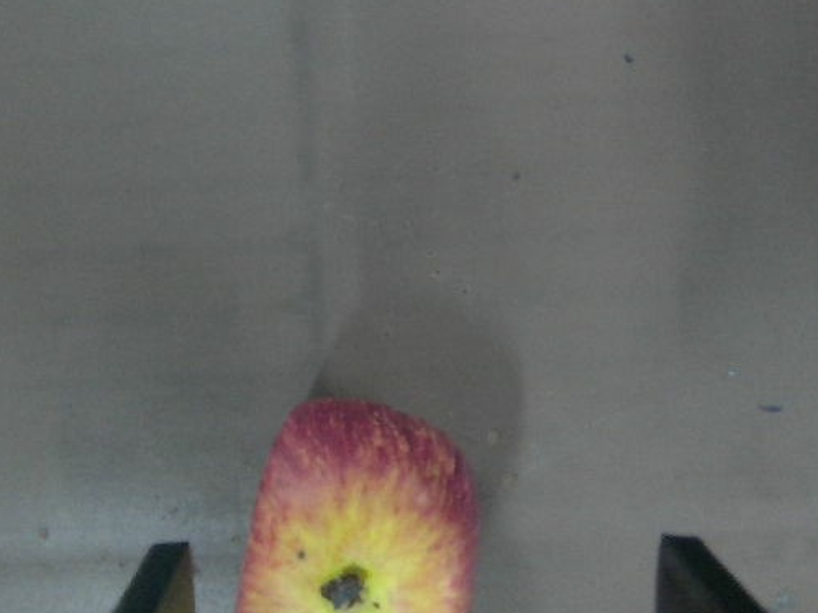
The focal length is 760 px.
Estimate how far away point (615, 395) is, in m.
0.223
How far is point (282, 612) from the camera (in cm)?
16.4
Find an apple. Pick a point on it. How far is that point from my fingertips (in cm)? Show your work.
Where the fingertips would meet: pixel (421, 563), depth ≈ 16.0 cm
Apple: pixel (363, 544), depth ≈ 16.4 cm
Ahead = object depth - fingertip depth = 16.4 - 16.0 = 0.4 cm
Right of the fingertips ≈ -1.2 cm
Down from the fingertips ≈ -0.2 cm
Total distance = sqrt(ahead^2 + right^2 + down^2) = sqrt(0.4^2 + (-1.2)^2 + (-0.2)^2) = 1.3 cm
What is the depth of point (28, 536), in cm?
22.5
